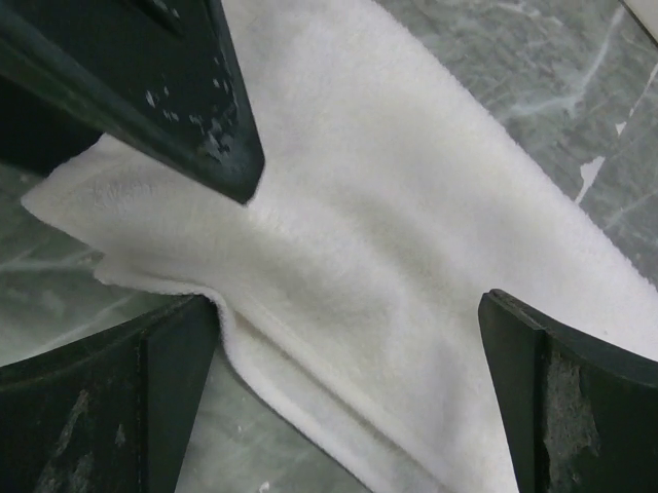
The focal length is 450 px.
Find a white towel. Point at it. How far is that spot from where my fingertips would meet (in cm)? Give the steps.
Where the fingertips would meet: pixel (348, 300), depth ≈ 14.9 cm
White towel: pixel (407, 215), depth ≈ 18.2 cm
Ahead = object depth − fingertip depth = 18.2 − 14.9 = 3.3 cm
Right of the fingertips ≈ 2.3 cm
Down from the fingertips ≈ -3.1 cm
Total distance = √(ahead² + right² + down²) = √(3.3² + 2.3² + (-3.1)²) = 5.1 cm
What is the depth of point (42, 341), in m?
0.142
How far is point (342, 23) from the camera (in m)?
0.182
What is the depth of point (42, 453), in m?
0.070
